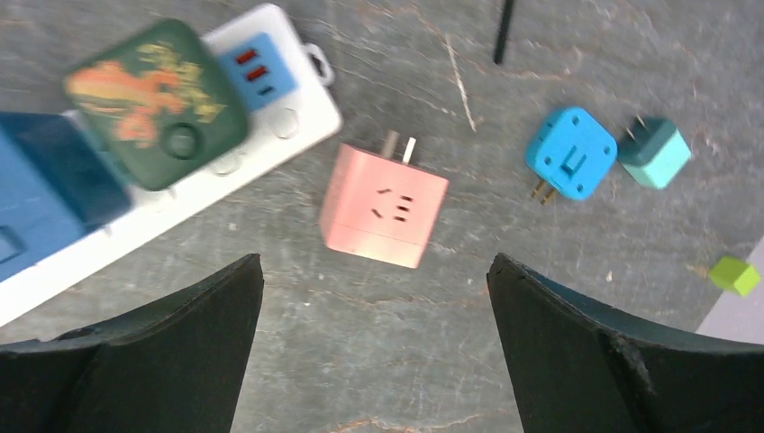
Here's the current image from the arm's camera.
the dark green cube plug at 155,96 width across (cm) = 5.6
